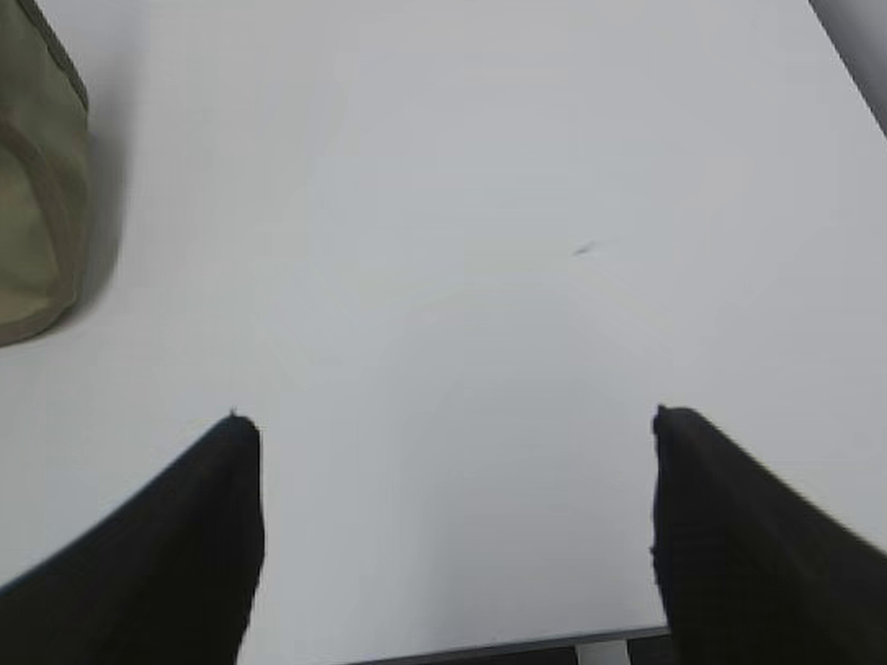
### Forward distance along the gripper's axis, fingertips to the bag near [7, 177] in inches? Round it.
10

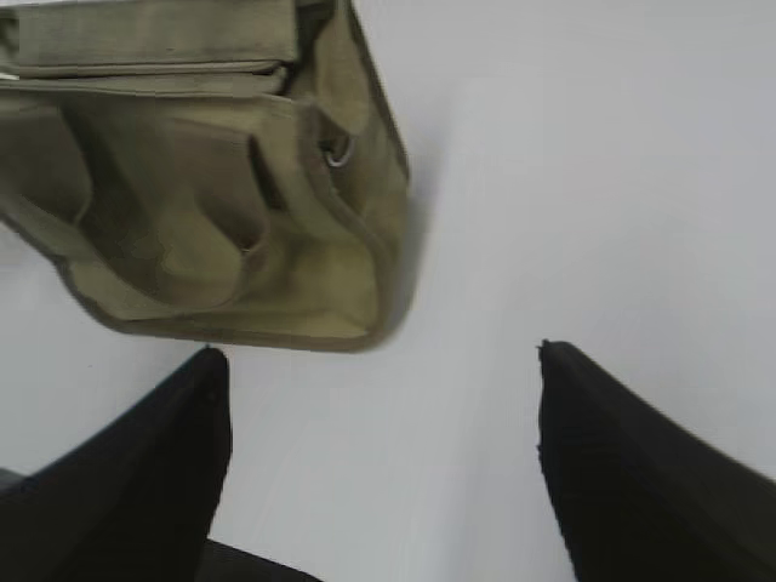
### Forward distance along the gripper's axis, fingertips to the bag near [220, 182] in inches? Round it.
8

